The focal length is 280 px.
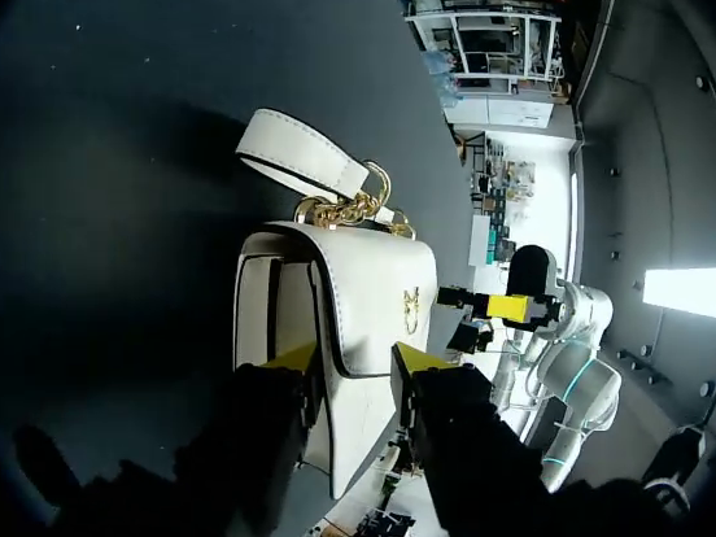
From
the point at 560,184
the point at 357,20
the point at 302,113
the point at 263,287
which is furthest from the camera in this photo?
the point at 560,184

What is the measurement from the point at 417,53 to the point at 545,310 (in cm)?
40.1

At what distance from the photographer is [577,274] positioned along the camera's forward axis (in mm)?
4196

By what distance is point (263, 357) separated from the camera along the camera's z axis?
0.119m

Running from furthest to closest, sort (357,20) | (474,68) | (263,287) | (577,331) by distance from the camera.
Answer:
1. (474,68)
2. (577,331)
3. (357,20)
4. (263,287)

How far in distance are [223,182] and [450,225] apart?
0.663 meters

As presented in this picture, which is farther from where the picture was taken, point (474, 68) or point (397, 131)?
point (474, 68)

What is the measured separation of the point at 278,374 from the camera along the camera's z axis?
3.32 inches

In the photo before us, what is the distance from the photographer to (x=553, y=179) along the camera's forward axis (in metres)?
4.592

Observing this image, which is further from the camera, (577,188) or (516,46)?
(577,188)

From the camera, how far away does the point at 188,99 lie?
0.080 m

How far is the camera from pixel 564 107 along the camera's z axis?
3.411m

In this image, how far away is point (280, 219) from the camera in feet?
0.479

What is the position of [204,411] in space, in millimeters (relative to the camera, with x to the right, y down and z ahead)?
(-77, 74, 110)

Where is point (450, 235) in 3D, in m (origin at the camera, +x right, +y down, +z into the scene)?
(0.245, -0.085, 0.695)

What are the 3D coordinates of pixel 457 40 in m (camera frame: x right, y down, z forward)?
(1.206, -2.687, 2.274)

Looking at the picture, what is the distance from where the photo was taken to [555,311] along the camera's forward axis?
0.246m

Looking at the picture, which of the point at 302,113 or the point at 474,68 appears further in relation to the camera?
the point at 474,68

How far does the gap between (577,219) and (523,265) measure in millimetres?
5764

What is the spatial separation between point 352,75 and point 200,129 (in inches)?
5.81

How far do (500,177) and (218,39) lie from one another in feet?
20.042

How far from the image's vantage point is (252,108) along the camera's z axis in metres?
0.111

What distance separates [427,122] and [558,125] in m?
5.446
